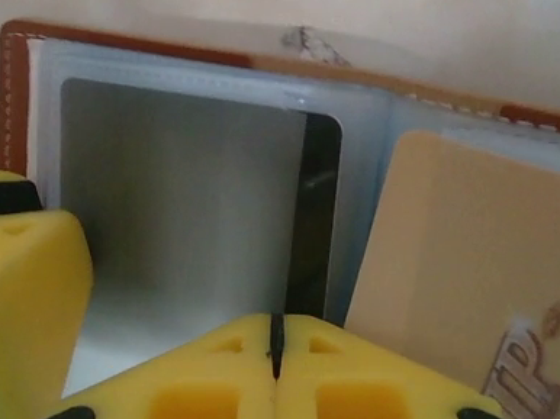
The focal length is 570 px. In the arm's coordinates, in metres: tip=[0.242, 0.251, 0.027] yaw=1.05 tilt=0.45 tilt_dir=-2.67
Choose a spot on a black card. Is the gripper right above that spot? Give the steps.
Black card: at (318, 212)
Where the gripper would land: (295, 323)
Error right in the picture ≈ 0.003 m
Error up in the picture ≈ 0.020 m
Picture right, in the arm's axes = (cos(yaw), sin(yaw)) = (cos(1.05), sin(1.05)) = (0.498, 0.867)
Picture up, in the arm's axes = (-sin(yaw), cos(yaw)) = (-0.867, 0.498)
Move = error right × picture right + error up × picture up = 0.003 × (0.498, 0.867) + 0.020 × (-0.867, 0.498) = (-0.016, 0.013) m
Goal = tip + move = (0.242, 0.251) + (-0.016, 0.013) = (0.226, 0.264) m
Distance to move = √((-0.016)² + 0.013²) = 0.021 m
Lined up (within 0.02 m)? 0.021 ≥ 0.02, so no
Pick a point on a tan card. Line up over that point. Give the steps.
Tan card: at (537, 284)
Where the gripper would land: (295, 323)
Error right in the picture ≈ 0.037 m
Error up in the picture ≈ 0.019 m
Picture right, in the arm's axes = (cos(yaw), sin(yaw)) = (cos(1.05), sin(1.05)) = (0.498, 0.867)
Picture up, in the arm's axes = (-sin(yaw), cos(yaw)) = (-0.867, 0.498)
Move = error right × picture right + error up × picture up = 0.037 × (0.498, 0.867) + 0.019 × (-0.867, 0.498) = (0.002, 0.042) m
Goal = tip + move = (0.242, 0.251) + (0.002, 0.042) = (0.244, 0.293) m
Distance to move = √(0.002² + 0.042²) = 0.042 m
Lined up before moving (within 0.02 m)? 0.042 ≥ 0.02, so no
